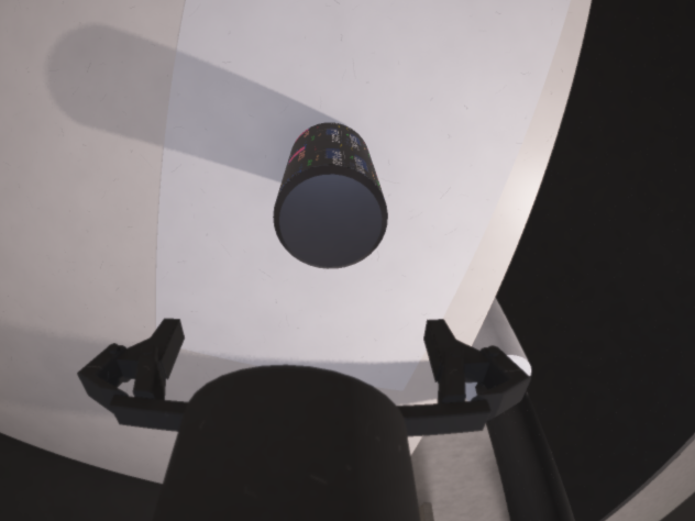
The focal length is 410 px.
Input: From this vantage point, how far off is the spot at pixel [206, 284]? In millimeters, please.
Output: 393
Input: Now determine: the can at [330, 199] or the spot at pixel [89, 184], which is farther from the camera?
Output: spot at pixel [89, 184]
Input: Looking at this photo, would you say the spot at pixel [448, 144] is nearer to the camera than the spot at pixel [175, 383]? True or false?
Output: True
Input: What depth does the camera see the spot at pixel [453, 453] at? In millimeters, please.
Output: 1722
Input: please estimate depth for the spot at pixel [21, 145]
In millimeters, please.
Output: 302
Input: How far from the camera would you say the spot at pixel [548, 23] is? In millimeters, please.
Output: 275
